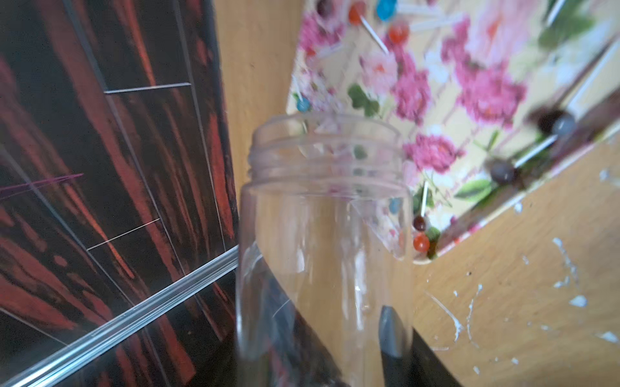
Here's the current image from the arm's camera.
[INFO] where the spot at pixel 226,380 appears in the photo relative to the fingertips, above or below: below
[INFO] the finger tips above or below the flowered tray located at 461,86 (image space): below
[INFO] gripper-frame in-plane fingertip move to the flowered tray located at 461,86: right by 9 centimetres; up by 8 centimetres
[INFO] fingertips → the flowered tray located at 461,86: 16 centimetres
